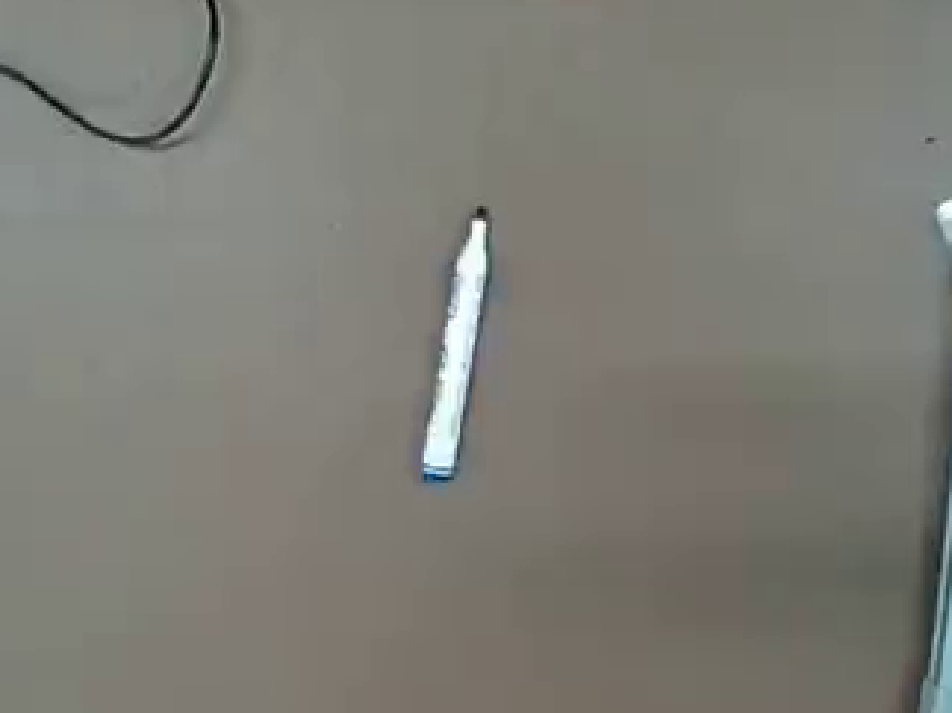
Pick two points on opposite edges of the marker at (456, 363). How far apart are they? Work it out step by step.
True size ~ 13.6 cm
Endpoints: (437, 483), (481, 209)
Size in the image = sqrt((481 - 437)**2 + (483 - 209)**2) = 278 px
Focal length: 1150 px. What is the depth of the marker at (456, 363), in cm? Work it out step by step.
Distance from the camera = focal length * true size / size in the image = 1150 * 13.6 / 278 = 56.3 cm
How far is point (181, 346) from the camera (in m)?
0.569
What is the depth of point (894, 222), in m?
0.566
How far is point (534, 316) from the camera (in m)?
0.570
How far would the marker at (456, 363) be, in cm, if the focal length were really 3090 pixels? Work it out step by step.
Distance from the camera = focal length * true size / size in the image = 3090 * 13.6 / 278 = 151.2 cm
